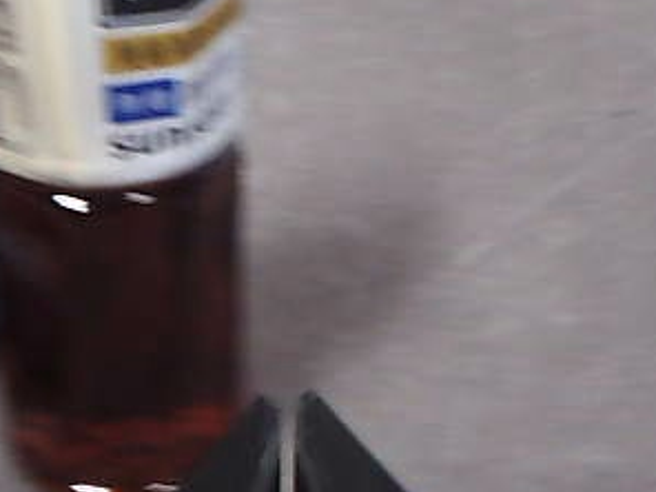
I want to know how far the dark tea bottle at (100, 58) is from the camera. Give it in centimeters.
19.1 centimeters
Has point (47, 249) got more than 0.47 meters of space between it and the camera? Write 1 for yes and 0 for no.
0
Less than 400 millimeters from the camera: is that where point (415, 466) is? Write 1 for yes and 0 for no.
1
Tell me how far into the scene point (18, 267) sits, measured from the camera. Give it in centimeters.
22.7 centimeters
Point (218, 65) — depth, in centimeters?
20.4 centimeters
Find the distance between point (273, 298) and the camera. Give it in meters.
0.322 meters
